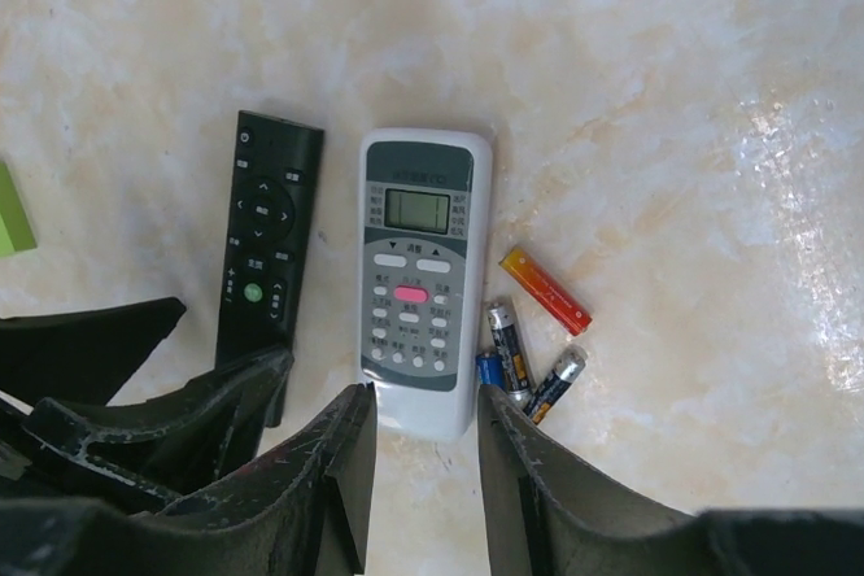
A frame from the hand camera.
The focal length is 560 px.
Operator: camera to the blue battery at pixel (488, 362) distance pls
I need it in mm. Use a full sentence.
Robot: In this image, the depth of the blue battery at pixel (488, 362) is roughly 241 mm.
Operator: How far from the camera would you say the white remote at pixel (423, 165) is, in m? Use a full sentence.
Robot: In this image, the depth of the white remote at pixel (423, 165) is roughly 0.219 m.
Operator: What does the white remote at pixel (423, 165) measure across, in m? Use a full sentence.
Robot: The real-world width of the white remote at pixel (423, 165) is close to 0.052 m.
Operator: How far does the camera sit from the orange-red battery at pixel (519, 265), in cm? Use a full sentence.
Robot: The range from the camera to the orange-red battery at pixel (519, 265) is 22.6 cm.
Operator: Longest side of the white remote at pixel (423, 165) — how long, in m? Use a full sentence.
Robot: The estimate for the length of the white remote at pixel (423, 165) is 0.131 m.
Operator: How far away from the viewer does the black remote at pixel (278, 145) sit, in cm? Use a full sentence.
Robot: Seen from the camera, the black remote at pixel (278, 145) lies at a depth of 24.1 cm.
